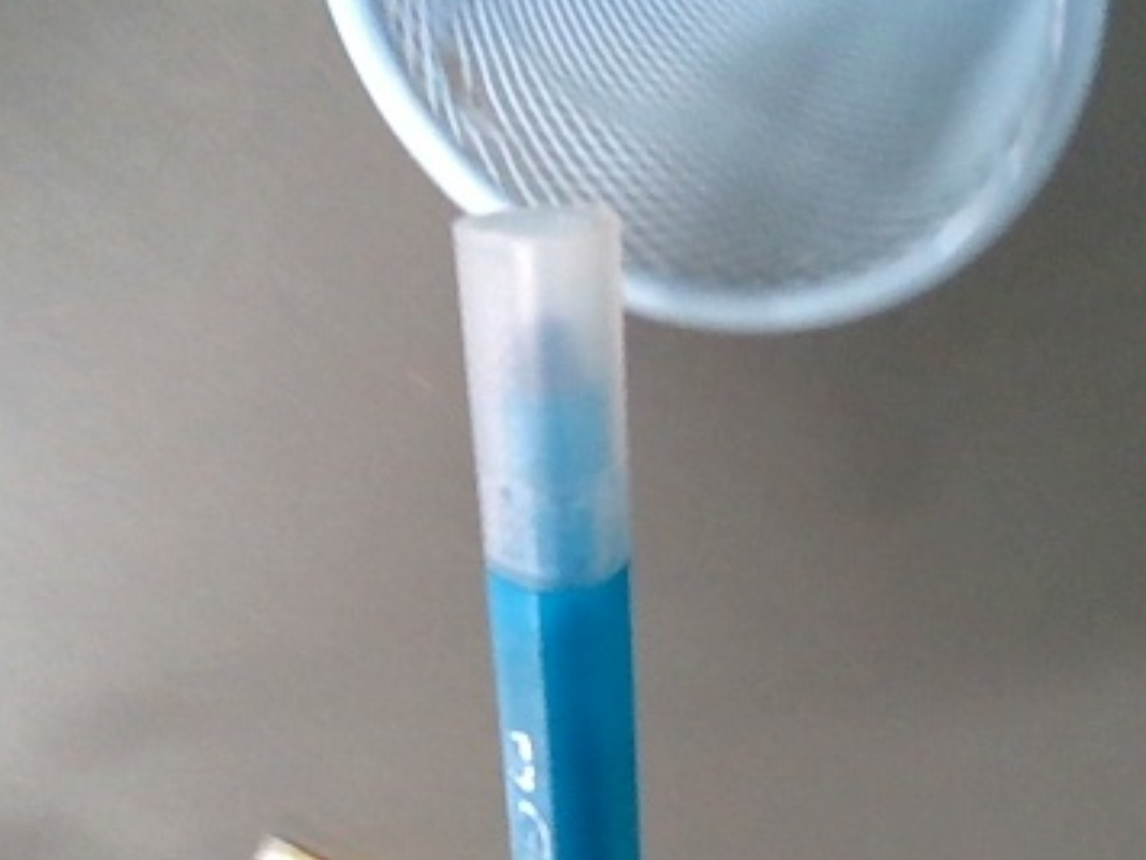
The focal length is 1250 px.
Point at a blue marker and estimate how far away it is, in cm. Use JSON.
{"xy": [539, 268], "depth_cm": 10.9}
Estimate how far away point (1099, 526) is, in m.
0.311
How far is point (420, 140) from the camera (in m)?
0.157
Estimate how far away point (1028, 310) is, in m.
0.270
